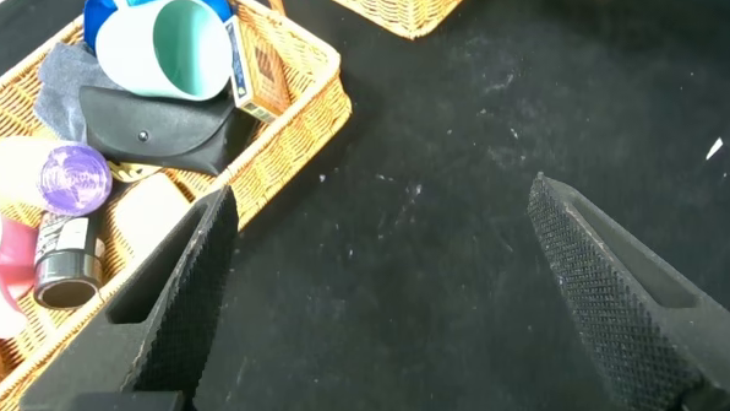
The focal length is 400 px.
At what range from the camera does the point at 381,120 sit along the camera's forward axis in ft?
1.274

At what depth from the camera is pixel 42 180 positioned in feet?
1.018

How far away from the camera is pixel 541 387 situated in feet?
0.882

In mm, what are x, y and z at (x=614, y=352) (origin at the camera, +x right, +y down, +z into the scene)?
(52, 31, 83)

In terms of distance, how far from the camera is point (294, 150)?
358 mm

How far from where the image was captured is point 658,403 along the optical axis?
2.79 inches

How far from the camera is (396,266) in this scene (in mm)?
323

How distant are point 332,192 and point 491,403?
0.210 metres

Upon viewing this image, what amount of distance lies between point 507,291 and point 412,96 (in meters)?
0.206

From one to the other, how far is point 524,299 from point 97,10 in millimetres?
495

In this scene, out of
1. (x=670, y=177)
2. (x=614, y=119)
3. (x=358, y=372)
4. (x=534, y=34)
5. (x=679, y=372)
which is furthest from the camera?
(x=534, y=34)

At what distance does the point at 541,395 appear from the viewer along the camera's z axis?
267mm

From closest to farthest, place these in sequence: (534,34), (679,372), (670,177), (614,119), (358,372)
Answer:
(679,372), (358,372), (670,177), (614,119), (534,34)

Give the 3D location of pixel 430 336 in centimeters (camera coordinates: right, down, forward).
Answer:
(4.9, 9.8, 29.5)

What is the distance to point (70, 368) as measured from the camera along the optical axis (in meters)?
0.063

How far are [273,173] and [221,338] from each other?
147 mm

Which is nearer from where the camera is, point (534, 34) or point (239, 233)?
point (239, 233)

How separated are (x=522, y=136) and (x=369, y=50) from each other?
0.620 feet

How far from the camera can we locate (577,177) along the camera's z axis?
1.079 ft

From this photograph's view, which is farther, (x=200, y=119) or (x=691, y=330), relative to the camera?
(x=200, y=119)

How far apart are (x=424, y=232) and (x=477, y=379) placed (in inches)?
4.60

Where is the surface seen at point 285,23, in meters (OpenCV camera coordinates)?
(-0.074, -0.169, 0.366)

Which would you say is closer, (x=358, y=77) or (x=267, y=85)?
(x=267, y=85)
